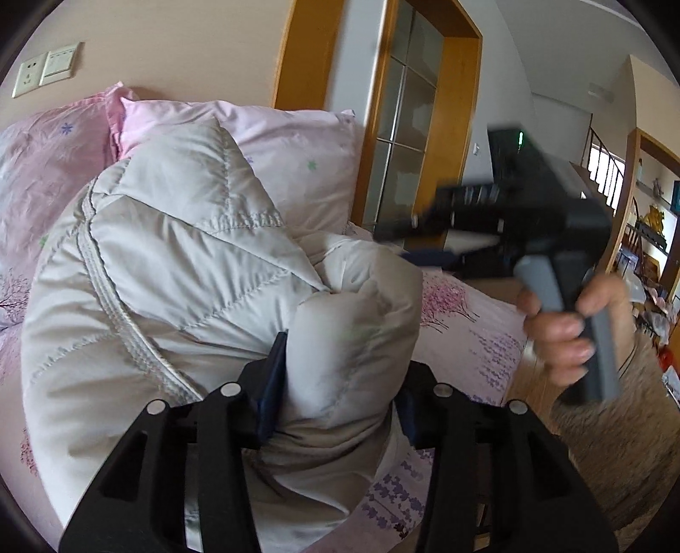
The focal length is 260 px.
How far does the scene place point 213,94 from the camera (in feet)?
1.321

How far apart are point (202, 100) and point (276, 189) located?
284 millimetres

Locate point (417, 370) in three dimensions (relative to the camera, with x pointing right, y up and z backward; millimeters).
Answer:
(30, -35, -93)

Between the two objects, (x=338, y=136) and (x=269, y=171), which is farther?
(x=338, y=136)

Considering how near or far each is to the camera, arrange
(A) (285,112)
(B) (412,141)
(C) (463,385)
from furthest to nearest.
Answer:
1. (B) (412,141)
2. (A) (285,112)
3. (C) (463,385)

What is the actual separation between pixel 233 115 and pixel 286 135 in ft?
0.335

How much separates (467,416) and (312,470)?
6.0 cm

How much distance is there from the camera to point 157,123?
282 millimetres

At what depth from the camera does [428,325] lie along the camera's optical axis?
40.6 cm

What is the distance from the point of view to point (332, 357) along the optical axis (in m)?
0.077

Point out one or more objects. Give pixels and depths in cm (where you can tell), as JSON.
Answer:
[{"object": "pink sheet", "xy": [467, 332], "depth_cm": 40.6}, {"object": "pale grey quilted padded jacket", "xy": [169, 255]}]

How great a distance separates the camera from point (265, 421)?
0.070 meters

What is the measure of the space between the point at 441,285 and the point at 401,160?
43.98 inches

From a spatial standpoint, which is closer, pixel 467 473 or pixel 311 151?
pixel 467 473

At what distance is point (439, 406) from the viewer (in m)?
0.070

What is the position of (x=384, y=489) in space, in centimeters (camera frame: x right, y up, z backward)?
(3.8, -17.6, -16.4)

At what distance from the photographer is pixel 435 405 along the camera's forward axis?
72 millimetres

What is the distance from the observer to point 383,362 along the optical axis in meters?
0.082
